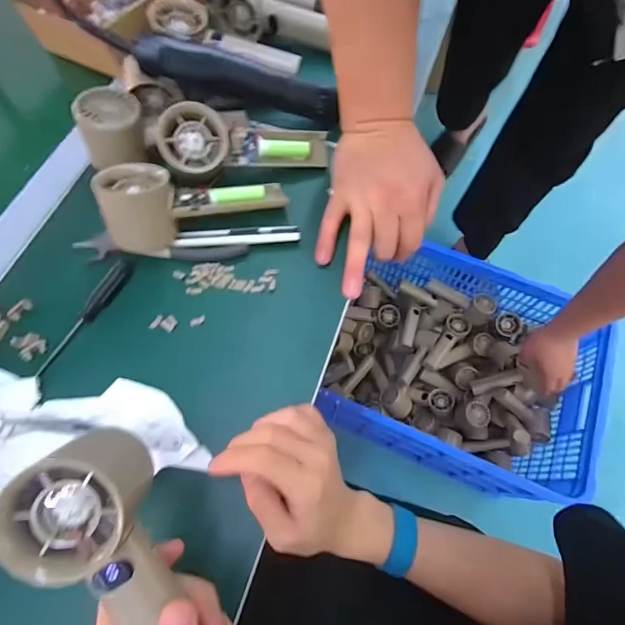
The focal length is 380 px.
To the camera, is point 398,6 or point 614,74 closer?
point 398,6

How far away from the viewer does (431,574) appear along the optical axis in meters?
0.303

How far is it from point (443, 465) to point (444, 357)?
25.2 centimetres

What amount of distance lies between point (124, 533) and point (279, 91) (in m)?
0.378

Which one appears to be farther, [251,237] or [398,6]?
[251,237]

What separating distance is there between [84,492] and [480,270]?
2.754 feet

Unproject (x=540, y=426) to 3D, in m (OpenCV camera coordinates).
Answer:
(0.493, 0.248, 0.827)

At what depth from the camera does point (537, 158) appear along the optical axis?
808 millimetres

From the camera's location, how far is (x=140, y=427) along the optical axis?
0.291 m

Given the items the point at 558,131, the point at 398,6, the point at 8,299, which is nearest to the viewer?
the point at 398,6

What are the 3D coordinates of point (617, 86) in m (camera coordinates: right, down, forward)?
(0.518, -0.384, 0.649)

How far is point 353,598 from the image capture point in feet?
1.182

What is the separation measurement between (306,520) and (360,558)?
7.6 cm

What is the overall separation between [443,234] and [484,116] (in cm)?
36.8

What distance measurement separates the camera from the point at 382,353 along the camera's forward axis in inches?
38.23

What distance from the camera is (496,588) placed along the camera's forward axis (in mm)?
293

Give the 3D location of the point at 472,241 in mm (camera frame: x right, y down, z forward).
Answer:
(445, -196, 1058)

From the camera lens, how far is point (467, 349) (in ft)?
2.913

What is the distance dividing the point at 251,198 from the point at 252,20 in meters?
0.243

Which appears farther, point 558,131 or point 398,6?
point 558,131

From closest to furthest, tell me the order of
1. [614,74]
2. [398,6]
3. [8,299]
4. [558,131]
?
[398,6]
[8,299]
[614,74]
[558,131]

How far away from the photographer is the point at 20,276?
34.4cm

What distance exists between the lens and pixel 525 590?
28.6 centimetres
